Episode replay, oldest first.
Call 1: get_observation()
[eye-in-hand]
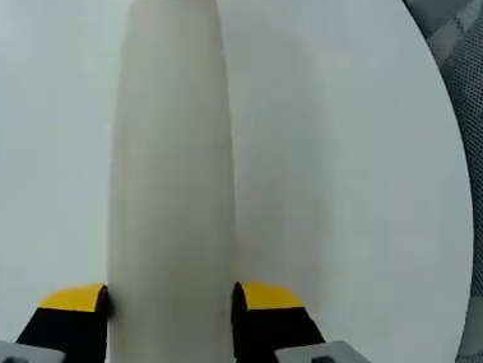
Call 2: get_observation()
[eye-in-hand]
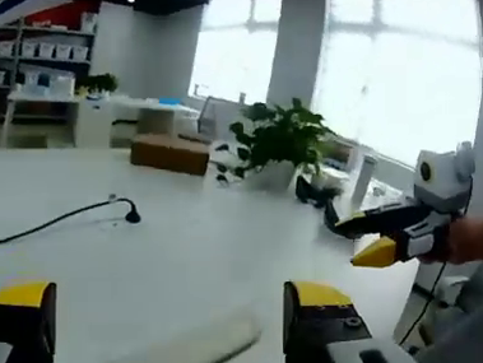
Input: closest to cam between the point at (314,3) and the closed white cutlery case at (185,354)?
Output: The closed white cutlery case at (185,354)
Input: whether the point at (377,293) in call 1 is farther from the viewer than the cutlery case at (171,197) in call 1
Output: Yes
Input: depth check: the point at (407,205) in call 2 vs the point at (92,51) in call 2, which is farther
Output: The point at (92,51) in call 2
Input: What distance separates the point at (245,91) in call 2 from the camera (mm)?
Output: 3638 millimeters
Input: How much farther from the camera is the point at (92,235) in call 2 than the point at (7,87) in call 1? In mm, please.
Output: 349 millimeters
